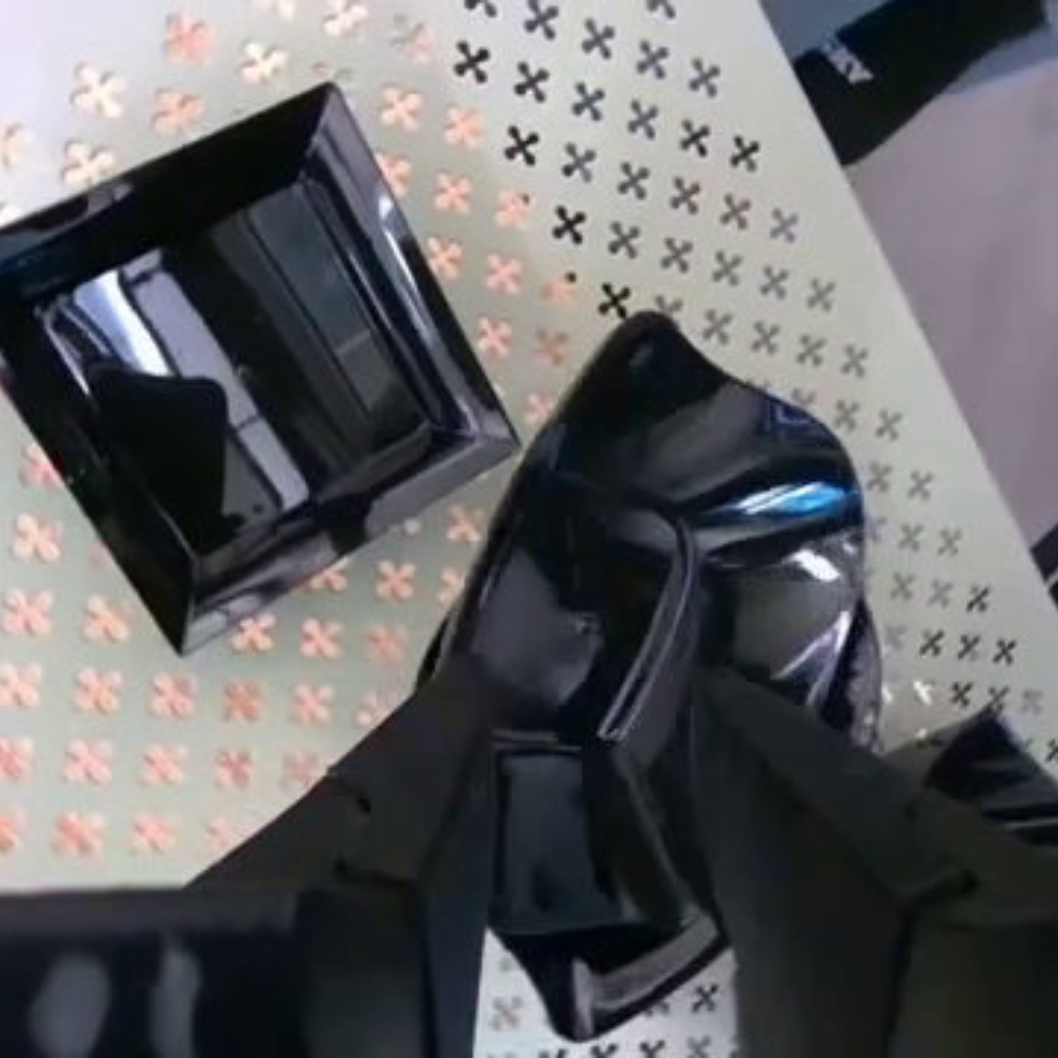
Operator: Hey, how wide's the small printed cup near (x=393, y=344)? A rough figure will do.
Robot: This photo doesn't show any small printed cup.
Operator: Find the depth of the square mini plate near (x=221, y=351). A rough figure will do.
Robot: around 0.14m
